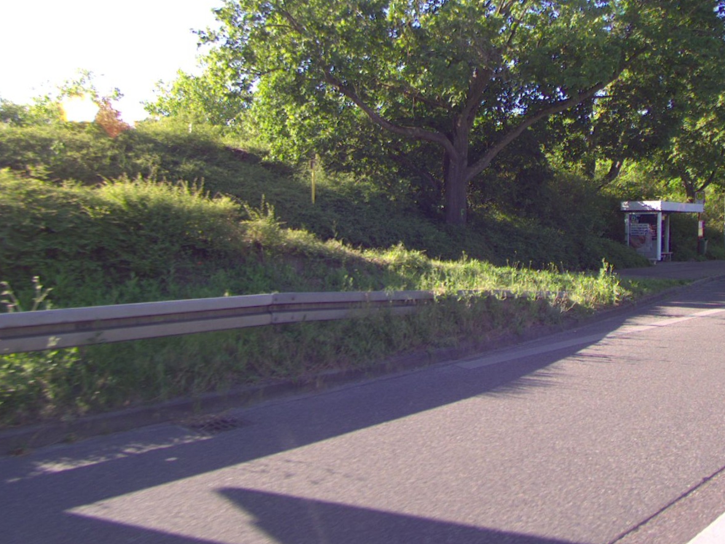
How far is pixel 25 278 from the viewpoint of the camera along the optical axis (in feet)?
21.9

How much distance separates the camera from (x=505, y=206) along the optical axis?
65.6 feet

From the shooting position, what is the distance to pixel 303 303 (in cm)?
668

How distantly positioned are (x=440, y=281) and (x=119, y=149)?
8.21 meters

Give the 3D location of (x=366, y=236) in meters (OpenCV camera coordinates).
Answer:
(0.09, -0.78, 13.78)

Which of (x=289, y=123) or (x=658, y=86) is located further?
(x=658, y=86)

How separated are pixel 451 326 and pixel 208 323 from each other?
3374mm

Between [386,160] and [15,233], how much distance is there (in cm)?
1045

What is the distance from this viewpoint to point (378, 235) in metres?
14.3

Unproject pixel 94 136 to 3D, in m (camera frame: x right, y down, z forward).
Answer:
(-5.92, -2.90, 13.39)

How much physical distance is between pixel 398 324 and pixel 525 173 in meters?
13.3

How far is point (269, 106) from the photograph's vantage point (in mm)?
17677

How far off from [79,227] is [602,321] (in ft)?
26.6

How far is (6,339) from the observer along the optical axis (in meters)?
4.72

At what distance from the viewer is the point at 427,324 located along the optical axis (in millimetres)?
7658

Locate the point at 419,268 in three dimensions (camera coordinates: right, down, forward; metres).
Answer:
(0.95, -0.05, 10.08)

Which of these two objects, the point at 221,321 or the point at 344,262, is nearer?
the point at 221,321

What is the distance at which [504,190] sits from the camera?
18.1 meters

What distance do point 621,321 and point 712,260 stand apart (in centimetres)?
1817

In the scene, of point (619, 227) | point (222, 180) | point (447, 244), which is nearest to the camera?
point (222, 180)

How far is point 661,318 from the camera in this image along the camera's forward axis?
10662mm

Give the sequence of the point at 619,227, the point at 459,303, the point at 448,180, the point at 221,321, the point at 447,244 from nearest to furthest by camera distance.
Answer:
the point at 221,321, the point at 459,303, the point at 447,244, the point at 448,180, the point at 619,227
